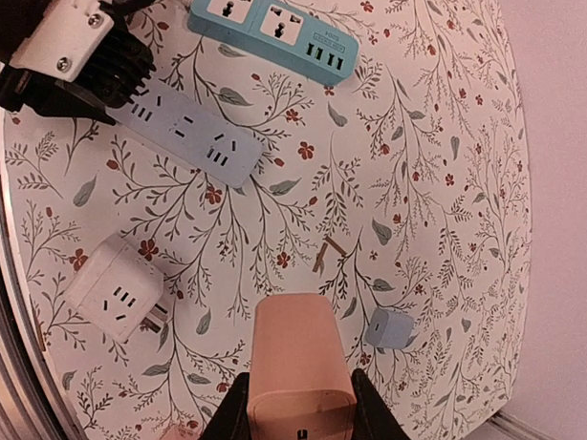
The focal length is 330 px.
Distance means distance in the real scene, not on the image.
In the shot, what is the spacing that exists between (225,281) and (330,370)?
8.80 inches

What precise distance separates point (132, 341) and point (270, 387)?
24.4 centimetres

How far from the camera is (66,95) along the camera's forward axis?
0.548 ft

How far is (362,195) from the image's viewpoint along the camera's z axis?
33.1 centimetres

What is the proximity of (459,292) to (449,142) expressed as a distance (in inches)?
8.03

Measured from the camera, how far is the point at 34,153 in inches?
8.33

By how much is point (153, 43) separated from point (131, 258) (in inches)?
7.29

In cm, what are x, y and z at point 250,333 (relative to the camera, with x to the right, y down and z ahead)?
(-4.2, 10.8, 29.7)

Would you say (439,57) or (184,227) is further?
(439,57)

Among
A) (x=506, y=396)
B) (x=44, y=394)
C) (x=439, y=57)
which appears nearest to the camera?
(x=44, y=394)

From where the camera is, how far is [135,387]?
258mm

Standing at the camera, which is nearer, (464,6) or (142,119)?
(142,119)

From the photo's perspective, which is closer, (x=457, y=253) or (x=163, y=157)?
(x=163, y=157)

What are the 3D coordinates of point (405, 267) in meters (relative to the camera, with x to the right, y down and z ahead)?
(0.130, 0.056, 0.361)

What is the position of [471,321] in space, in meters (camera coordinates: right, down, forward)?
(0.268, 0.153, 0.424)

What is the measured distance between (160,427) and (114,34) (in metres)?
0.337

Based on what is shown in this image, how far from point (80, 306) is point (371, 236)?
278 mm

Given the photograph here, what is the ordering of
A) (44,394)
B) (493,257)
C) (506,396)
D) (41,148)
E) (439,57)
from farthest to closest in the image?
(506,396) → (493,257) → (439,57) → (44,394) → (41,148)

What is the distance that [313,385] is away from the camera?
2.66 inches

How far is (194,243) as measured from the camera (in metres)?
0.272

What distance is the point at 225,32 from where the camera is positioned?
0.245 m

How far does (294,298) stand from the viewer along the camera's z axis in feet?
0.337

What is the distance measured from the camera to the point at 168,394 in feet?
0.886
